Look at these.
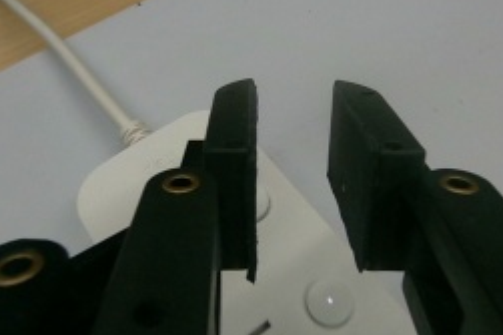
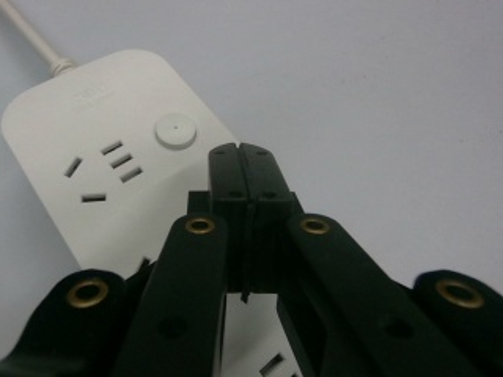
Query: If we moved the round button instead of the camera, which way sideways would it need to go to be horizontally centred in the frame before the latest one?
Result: Left.
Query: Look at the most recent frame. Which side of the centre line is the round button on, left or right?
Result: Left.
